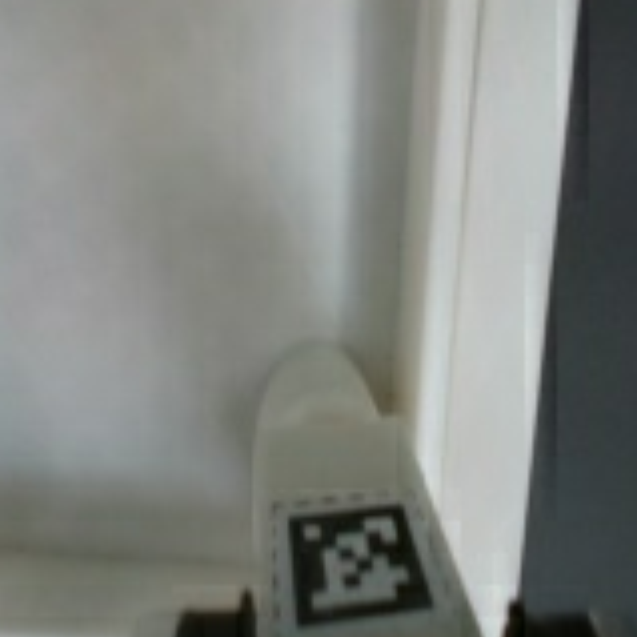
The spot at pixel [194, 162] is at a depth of 16 cm.
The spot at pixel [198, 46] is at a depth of 15 cm.
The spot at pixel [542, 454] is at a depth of 17 cm.
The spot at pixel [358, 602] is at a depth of 8 cm.
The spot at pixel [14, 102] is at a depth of 15 cm.
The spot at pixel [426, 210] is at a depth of 14 cm.
